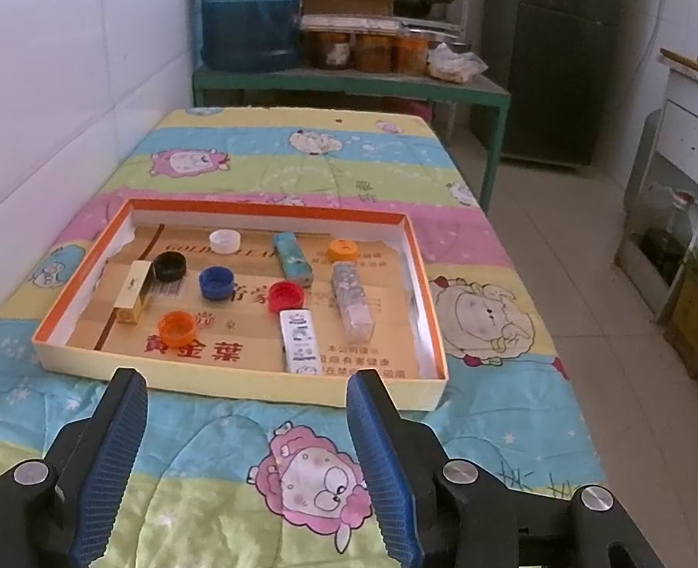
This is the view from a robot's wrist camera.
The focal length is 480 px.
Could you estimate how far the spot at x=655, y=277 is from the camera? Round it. I'd estimate 132cm.
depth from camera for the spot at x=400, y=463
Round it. Close to 9cm.
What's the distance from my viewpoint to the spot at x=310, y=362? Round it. The camera is 34cm from the spot at x=310, y=362.
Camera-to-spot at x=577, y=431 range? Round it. Its depth is about 33cm.
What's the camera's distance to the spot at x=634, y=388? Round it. Depth: 109cm.
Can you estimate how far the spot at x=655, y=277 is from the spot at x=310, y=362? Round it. Around 143cm, point to point.
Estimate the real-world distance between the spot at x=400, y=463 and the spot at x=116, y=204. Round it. Roughly 53cm in a straight line.
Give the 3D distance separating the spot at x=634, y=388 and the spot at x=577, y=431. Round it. Best guess: 98cm.
